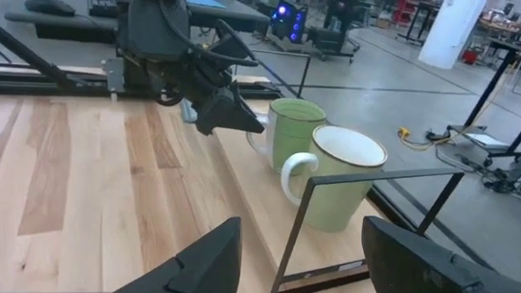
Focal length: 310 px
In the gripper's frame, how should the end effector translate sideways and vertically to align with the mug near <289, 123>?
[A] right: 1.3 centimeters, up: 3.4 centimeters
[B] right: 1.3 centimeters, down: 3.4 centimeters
[B] right: 1.3 centimeters, down: 3.4 centimeters

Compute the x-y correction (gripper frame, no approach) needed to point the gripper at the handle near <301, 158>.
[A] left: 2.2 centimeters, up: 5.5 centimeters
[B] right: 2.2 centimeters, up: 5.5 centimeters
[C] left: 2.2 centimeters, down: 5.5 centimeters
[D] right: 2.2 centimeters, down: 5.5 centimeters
[D] right: 2.2 centimeters, down: 5.5 centimeters

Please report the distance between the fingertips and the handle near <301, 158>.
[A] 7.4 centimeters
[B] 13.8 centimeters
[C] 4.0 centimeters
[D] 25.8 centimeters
[D] 25.8 centimeters

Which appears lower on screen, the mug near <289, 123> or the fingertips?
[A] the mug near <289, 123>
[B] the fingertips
[B] the fingertips

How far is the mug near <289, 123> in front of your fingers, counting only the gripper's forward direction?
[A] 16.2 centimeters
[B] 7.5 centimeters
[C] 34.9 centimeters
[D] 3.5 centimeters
[C] 34.9 centimeters

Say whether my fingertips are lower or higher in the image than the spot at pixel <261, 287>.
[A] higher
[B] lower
[A] higher

